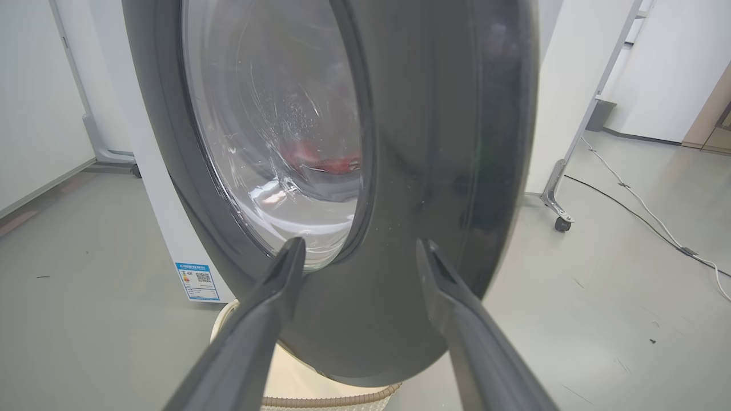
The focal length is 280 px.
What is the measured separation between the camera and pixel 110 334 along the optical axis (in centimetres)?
53.3

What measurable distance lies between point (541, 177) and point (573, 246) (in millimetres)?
286

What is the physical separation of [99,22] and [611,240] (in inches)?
56.53

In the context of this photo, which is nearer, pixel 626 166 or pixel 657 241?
pixel 657 241

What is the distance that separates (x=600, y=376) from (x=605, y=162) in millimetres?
1779

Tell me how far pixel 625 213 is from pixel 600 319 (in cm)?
80.1

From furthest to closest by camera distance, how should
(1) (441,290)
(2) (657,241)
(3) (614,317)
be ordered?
(2) (657,241) → (3) (614,317) → (1) (441,290)

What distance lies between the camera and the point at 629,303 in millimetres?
733

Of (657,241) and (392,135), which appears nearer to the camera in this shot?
(392,135)

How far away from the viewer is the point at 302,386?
0.484 meters

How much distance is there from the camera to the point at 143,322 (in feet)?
1.842

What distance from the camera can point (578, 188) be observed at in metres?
1.370

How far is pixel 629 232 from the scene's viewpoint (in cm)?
105.3

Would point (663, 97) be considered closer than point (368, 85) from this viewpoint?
No

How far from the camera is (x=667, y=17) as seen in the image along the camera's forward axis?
1.956m

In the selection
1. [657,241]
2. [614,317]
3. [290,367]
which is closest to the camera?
[290,367]

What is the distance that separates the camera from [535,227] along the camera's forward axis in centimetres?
102.0

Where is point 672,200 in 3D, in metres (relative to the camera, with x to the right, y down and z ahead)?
(1.630, -0.013, 1.401)

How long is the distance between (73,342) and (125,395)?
0.579 ft

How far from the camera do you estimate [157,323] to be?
0.564 meters

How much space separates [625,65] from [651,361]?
2.695 metres

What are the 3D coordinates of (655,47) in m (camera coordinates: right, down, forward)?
(2.333, -1.233, 2.080)

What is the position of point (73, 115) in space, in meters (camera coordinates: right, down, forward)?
(-0.904, -0.273, 0.844)
